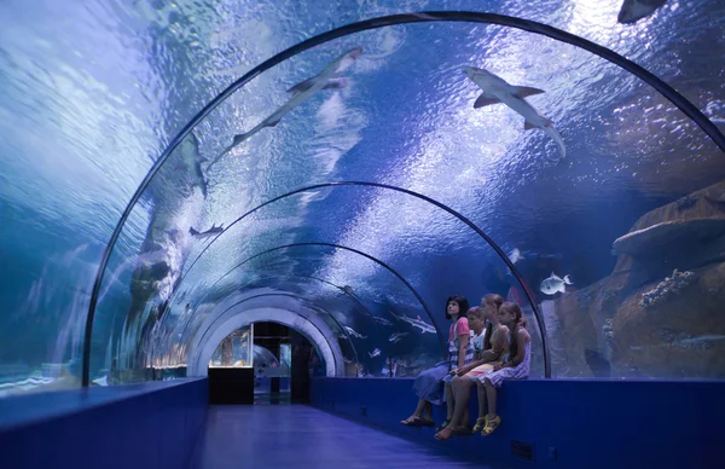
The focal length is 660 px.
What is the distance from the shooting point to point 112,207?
6570 mm

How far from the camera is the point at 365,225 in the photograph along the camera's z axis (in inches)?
520

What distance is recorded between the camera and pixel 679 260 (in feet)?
33.3

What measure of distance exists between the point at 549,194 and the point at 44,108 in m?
7.39

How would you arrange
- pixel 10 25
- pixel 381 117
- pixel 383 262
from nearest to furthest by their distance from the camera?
pixel 10 25 → pixel 381 117 → pixel 383 262

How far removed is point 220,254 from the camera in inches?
520

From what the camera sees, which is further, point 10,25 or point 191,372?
point 191,372

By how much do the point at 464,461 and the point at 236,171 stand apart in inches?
182

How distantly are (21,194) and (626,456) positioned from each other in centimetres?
513

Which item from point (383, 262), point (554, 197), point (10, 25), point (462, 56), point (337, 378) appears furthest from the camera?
point (337, 378)

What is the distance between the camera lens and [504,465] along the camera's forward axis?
732 cm

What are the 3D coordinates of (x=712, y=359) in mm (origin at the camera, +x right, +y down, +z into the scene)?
(5081, 1816, 9586)

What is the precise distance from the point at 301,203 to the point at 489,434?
17.9 ft

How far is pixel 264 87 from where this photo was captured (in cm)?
665

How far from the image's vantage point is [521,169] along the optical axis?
9633mm

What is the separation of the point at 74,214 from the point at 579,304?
29.3 feet

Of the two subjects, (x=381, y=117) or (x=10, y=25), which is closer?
(x=10, y=25)

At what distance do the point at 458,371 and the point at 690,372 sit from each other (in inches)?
175

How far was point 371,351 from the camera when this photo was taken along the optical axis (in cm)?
2212

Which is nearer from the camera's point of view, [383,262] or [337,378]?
[383,262]

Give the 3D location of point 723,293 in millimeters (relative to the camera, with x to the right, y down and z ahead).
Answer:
(5230, 850, 9570)

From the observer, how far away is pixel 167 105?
5.87m

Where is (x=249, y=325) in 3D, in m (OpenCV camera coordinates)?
(-5.55, 4.48, 32.41)
